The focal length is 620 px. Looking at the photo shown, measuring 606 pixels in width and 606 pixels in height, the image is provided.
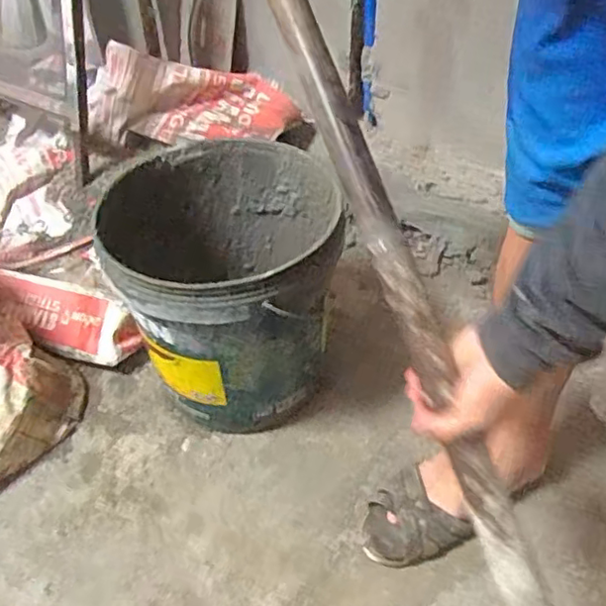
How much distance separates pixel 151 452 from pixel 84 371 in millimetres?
178

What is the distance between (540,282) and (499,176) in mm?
914

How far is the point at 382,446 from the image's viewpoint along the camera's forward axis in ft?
2.930

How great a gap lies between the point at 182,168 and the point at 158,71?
581 mm

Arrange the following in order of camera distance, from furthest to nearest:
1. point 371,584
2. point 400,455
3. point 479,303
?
point 479,303 > point 400,455 > point 371,584

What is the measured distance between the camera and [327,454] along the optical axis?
88.9cm

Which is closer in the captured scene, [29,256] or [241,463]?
[241,463]

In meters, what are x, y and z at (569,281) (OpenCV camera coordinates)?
(0.165, -0.013, 0.387)

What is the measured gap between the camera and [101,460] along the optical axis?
2.924ft

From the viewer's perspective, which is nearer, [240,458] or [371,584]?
[371,584]

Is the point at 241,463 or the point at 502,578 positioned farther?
the point at 241,463

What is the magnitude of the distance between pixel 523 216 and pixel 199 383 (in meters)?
0.457

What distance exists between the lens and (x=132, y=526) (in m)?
0.821

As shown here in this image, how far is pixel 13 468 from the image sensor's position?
87.0cm

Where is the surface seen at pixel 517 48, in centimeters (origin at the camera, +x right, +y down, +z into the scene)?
(17.5, -20.8, 51.0)

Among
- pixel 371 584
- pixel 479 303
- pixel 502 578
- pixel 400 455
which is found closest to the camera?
pixel 502 578

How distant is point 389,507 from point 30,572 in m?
0.459

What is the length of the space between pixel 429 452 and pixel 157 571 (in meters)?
0.392

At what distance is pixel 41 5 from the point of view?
1.760m

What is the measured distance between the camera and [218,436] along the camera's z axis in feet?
2.963

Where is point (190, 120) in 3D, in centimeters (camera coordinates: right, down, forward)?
(-24.3, -39.5, 134.9)

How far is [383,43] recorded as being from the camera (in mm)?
1291

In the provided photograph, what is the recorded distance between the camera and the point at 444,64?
125.4 centimetres
